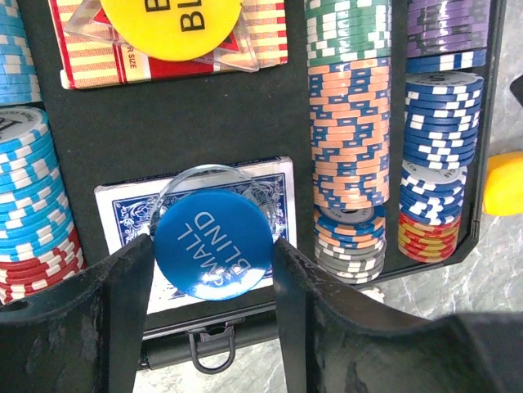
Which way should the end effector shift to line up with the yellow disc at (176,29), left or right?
left
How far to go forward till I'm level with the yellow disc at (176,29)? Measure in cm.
4
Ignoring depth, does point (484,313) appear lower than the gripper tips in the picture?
Yep.
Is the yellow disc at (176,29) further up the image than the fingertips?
Yep.
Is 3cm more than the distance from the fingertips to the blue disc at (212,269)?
Yep.
